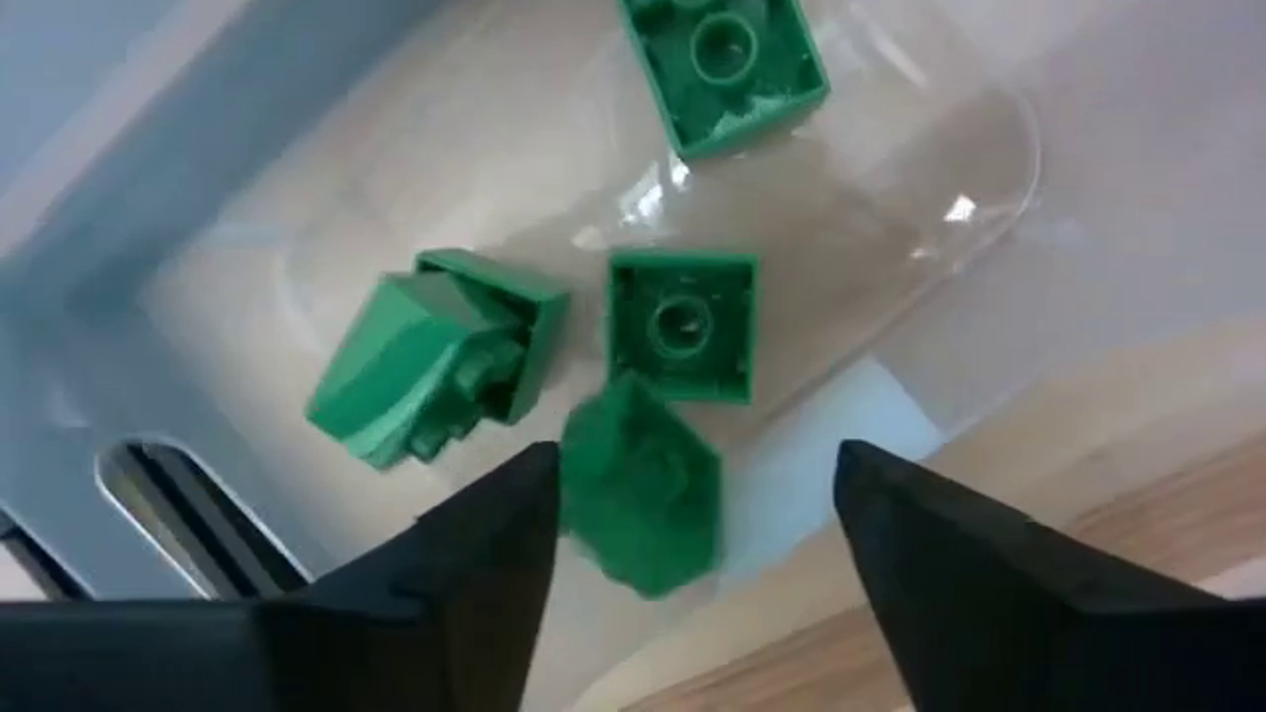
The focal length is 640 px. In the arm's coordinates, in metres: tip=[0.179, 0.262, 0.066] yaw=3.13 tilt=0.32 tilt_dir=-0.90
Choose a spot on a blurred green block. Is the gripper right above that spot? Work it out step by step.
Blurred green block: at (637, 491)
Going straight down, the gripper lands at: (726, 411)
Error right in the picture ≈ -0.013 m
Error up in the picture ≈ -0.008 m
Picture right, in the arm's axes = (cos(yaw), sin(yaw)) = (cos(3.13), sin(3.13)) = (-1.000, 0.012)
Picture up, in the arm's axes = (-sin(yaw), cos(yaw)) = (-0.012, -1.000)
Move = error right × picture right + error up × picture up = -0.013 × (-1.000, 0.012) + (-0.008) × (-0.012, -1.000) = (0.013, 0.008) m
Goal = tip + move = (0.179, 0.262) + (0.013, 0.008) = (0.192, 0.270) m
Distance to move = √(0.013² + 0.008²) = 0.015 m
Lined up (within 0.02 m)? 0.015 < 0.02, so yes
